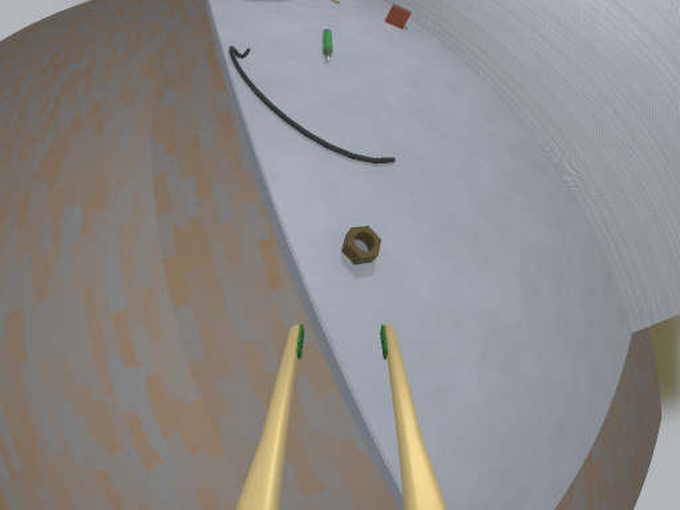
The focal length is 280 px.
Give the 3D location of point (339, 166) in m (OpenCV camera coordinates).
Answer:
(-0.001, -0.083, 0.251)

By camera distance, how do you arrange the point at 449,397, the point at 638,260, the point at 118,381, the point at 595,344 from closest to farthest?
the point at 449,397 < the point at 595,344 < the point at 638,260 < the point at 118,381

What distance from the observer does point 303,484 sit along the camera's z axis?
0.663 meters

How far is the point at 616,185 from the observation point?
1.252ft

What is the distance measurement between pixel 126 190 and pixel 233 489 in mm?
1140

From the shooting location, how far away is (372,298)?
20.6 cm

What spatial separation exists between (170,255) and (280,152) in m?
0.805

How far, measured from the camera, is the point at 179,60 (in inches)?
49.95

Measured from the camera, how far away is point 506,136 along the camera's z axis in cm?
43.8

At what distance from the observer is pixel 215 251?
0.898m

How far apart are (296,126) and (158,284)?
805mm

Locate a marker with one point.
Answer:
(327, 43)

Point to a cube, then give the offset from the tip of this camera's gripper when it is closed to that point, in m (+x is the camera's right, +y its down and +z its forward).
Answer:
[397, 16], offset (0.149, -0.657, 0.388)

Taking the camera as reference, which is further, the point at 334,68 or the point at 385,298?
the point at 334,68

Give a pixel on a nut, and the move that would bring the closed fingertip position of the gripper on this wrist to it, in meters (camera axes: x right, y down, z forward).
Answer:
(367, 239), offset (0.020, -0.050, 0.082)

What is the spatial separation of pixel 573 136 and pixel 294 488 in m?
1.239

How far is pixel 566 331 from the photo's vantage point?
272 millimetres

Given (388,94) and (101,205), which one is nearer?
(388,94)

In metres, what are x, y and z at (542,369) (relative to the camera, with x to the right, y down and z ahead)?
(0.225, 0.128, 0.233)

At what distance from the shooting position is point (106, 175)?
2.790 ft
